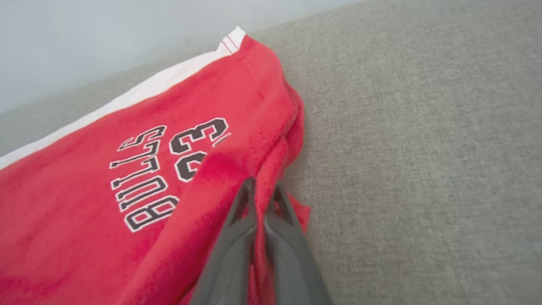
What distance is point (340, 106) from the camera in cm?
12.5

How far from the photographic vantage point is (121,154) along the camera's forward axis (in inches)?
5.31

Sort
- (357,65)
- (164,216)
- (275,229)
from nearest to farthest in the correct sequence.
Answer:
(275,229) → (164,216) → (357,65)

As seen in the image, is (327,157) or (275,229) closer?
(275,229)

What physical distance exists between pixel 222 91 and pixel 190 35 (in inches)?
9.61

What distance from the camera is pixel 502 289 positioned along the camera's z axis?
0.073 metres

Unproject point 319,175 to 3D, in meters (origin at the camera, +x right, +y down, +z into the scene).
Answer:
(0.019, 0.009, 0.106)

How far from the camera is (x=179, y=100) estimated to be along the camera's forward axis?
157mm

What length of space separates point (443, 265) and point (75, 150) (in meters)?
0.178

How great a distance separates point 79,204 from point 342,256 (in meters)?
0.117

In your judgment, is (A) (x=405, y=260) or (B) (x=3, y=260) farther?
(B) (x=3, y=260)

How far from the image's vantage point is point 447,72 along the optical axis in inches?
4.82

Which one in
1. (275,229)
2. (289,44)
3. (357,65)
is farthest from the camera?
(289,44)

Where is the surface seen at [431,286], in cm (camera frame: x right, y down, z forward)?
(4.7, 3.9, 7.8)

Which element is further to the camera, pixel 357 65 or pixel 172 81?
pixel 172 81

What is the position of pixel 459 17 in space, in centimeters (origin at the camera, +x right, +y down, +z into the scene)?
(10.4, -7.4, 14.6)

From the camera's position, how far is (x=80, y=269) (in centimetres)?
10.2

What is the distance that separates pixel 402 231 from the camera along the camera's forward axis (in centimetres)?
8.8

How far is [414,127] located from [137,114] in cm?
14.4

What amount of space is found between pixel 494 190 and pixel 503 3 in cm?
12.5

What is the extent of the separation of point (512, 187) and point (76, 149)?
199 millimetres

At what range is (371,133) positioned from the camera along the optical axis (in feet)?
0.368

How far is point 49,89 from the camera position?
16.44 inches
